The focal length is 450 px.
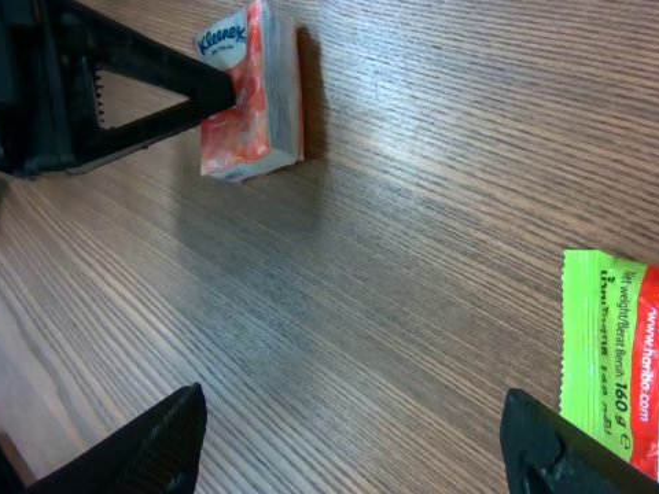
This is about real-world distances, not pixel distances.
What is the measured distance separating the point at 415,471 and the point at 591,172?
0.451 feet

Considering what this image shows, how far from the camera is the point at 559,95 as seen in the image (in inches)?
6.11

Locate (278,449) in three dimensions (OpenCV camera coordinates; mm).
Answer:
(-26, 103, 228)

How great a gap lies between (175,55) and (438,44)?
11.3 cm

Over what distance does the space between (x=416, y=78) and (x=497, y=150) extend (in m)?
0.048

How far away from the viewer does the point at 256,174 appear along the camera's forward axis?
0.232 meters

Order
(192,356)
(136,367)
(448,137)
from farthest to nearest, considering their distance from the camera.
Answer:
(136,367), (192,356), (448,137)

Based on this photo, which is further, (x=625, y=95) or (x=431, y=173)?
(x=431, y=173)

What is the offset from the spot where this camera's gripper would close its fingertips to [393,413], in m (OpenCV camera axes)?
(0.023, 0.038, 0.097)

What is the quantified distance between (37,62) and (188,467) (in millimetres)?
157

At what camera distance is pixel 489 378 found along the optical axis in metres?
0.168

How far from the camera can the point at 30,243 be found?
0.379 meters

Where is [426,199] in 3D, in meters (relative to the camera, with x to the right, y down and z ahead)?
(0.040, -0.020, 0.183)

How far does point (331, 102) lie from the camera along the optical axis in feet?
0.692

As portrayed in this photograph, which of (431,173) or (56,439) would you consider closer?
(431,173)

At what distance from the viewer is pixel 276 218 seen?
22.9 cm

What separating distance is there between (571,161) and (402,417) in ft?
0.402

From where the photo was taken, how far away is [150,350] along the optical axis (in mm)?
288

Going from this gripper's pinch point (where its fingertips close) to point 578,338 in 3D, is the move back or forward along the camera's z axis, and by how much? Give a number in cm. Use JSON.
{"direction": "forward", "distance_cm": 5.3}

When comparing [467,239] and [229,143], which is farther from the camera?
[229,143]

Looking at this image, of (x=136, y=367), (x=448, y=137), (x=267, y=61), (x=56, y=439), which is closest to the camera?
(x=448, y=137)

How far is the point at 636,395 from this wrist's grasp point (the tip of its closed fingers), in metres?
0.091

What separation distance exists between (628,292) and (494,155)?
0.068m

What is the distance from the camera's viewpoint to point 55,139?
17.0 centimetres

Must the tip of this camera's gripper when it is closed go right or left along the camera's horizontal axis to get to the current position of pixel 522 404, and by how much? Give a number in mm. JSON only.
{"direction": "right", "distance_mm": 31}

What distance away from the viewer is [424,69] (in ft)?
0.605

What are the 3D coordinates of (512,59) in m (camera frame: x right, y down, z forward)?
(0.070, -0.071, 0.164)
